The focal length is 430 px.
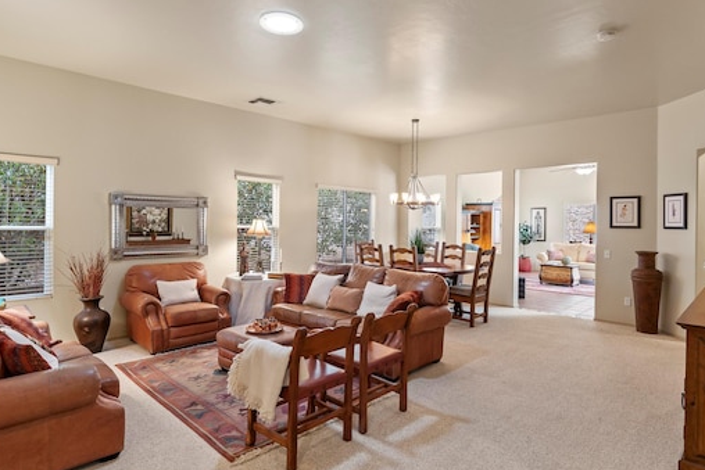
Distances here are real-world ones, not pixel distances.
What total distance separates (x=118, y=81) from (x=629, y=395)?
241 inches

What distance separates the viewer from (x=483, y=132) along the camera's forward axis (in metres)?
7.42

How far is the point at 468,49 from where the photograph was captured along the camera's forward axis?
12.3ft

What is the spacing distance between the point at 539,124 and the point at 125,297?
252 inches

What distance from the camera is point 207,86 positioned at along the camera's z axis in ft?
16.7

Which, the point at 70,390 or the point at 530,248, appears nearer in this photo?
the point at 70,390

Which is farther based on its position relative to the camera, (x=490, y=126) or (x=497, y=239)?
(x=497, y=239)

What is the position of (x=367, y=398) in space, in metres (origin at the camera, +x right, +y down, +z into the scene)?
(0.10, 1.11, 2.96)

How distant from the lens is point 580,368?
4.26 metres

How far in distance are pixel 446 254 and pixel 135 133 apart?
5220 millimetres

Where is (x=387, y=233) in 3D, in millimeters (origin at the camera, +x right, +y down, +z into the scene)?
(722, -39, 8606)

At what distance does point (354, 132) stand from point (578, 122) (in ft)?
11.8

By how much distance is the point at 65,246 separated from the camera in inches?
187

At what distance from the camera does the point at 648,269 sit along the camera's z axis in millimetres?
5455

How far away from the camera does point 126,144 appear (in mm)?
5134

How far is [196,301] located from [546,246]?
32.7 ft

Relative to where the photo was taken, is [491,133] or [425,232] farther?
[425,232]

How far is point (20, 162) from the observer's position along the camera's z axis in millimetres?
4443

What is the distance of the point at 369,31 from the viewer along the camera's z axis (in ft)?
11.3

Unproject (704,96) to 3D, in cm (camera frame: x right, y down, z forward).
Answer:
(412, -163, 484)

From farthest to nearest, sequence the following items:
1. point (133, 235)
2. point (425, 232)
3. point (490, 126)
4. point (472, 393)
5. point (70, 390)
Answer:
point (425, 232), point (490, 126), point (133, 235), point (472, 393), point (70, 390)

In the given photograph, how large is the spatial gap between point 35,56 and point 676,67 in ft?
20.9

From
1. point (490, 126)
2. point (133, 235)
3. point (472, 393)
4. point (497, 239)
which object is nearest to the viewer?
point (472, 393)
